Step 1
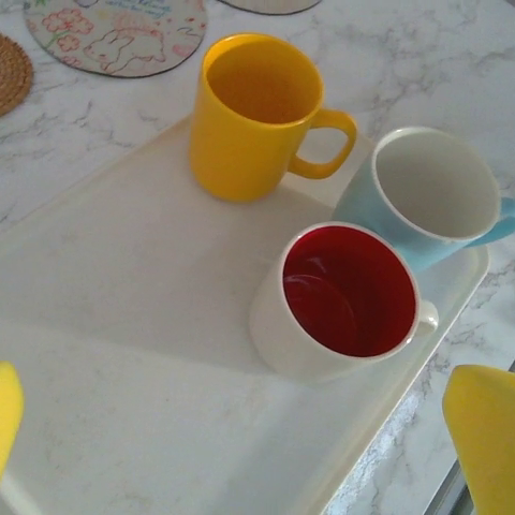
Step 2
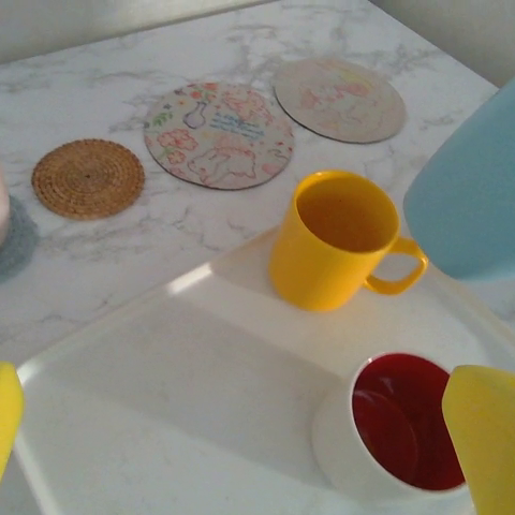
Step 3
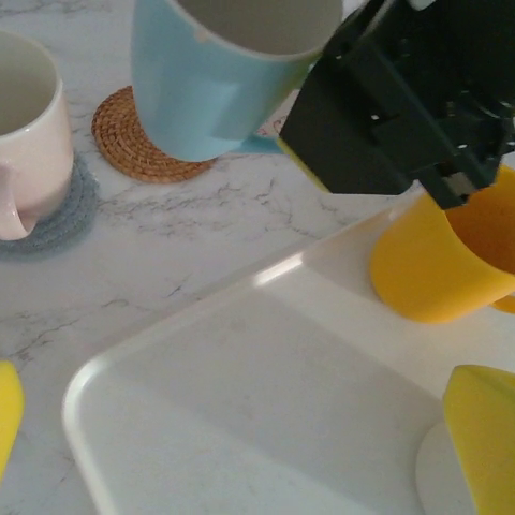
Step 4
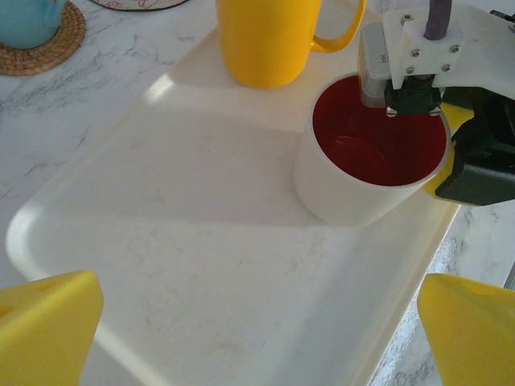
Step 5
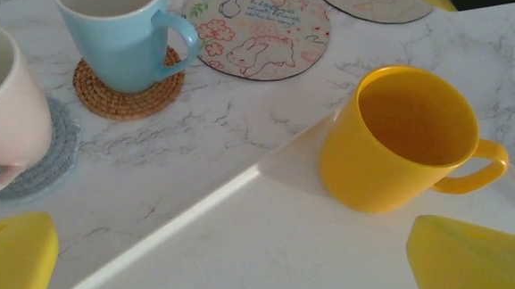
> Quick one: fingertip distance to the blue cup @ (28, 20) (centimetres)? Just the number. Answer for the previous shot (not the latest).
32.7
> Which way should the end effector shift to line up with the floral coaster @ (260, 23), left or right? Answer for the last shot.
right
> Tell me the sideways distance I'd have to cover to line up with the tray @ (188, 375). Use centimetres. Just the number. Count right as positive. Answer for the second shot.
-3.5
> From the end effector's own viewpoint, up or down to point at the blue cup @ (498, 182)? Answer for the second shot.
up
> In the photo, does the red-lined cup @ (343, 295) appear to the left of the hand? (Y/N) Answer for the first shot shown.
N.
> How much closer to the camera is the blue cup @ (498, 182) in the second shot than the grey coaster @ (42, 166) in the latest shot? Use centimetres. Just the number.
12.5
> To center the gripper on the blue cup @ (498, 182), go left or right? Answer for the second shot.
right
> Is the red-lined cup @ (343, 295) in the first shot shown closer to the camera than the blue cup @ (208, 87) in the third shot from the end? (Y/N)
N.
